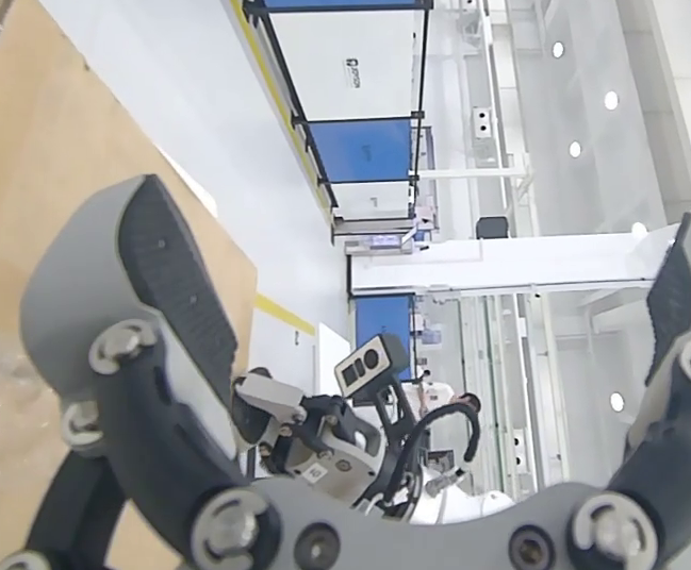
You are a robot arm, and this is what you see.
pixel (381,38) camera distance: 312.9 cm
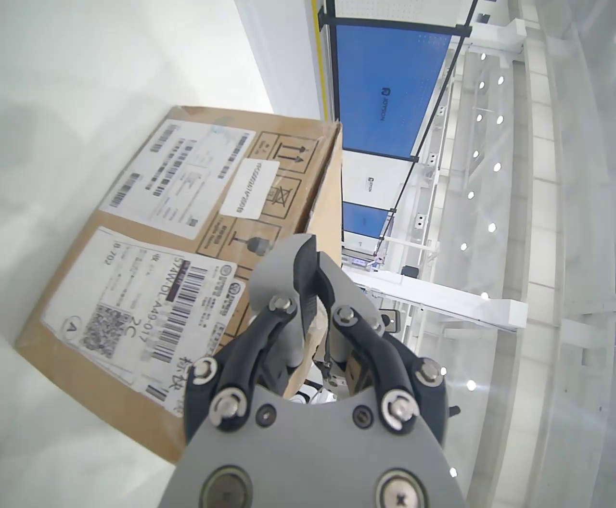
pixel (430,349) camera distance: 561.5 cm
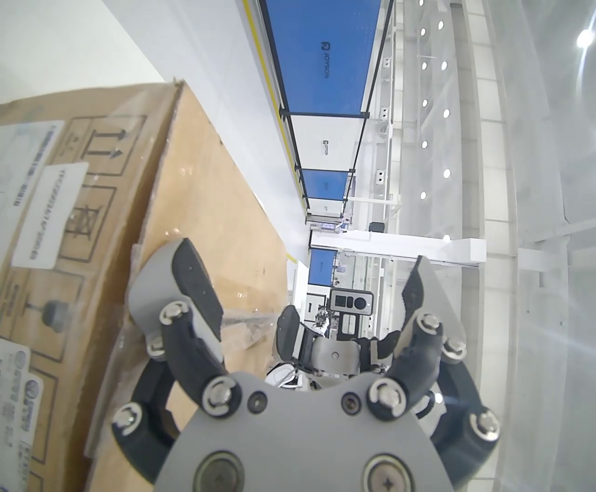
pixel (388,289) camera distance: 618.0 cm
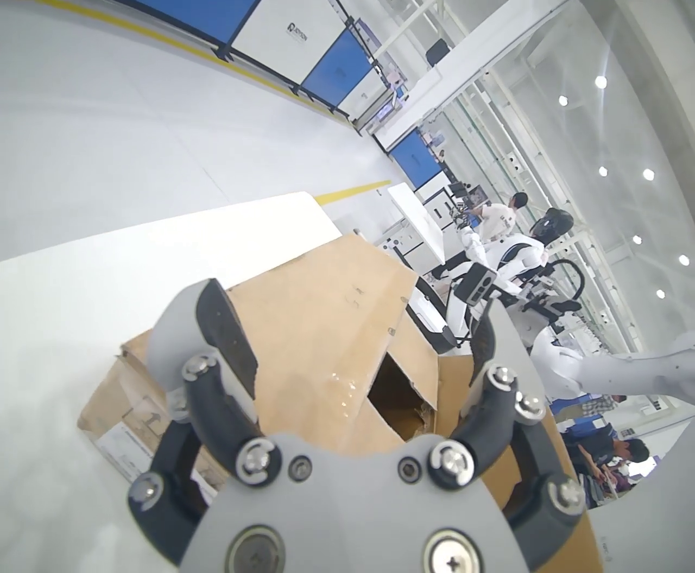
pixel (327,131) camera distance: 371.3 cm
